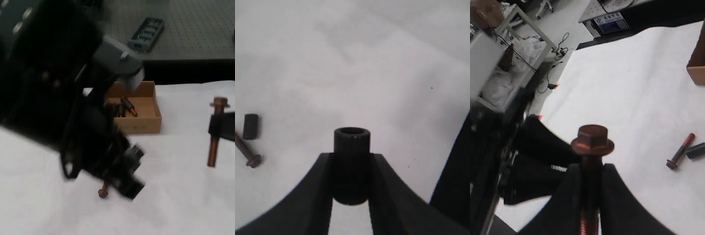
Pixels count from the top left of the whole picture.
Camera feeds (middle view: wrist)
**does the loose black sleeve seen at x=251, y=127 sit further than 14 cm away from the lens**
Yes.

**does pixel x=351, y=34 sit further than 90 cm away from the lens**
No.

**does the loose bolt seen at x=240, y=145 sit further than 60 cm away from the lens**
No.

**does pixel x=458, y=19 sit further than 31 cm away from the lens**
Yes.

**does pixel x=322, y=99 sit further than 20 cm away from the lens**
Yes.

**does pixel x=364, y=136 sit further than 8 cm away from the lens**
Yes.

